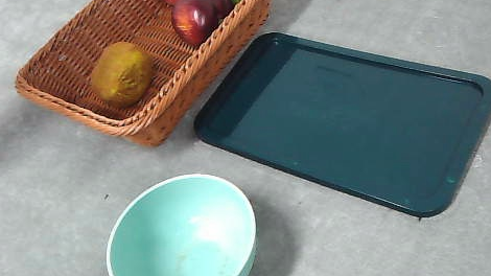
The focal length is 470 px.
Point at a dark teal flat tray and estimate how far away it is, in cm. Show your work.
Position in the image: (348, 116)
Edges: (229, 71), (474, 155)
Apparent span = √((474 - 229)² + (155 - 71)²) = 259 px
Real span ≈ 26.9 cm
Distance from the camera = focal length · real span / apparent span = 470 · 26.9 / 259 = 48.8 cm
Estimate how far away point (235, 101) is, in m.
0.50
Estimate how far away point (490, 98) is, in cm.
42.9
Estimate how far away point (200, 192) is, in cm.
40.4
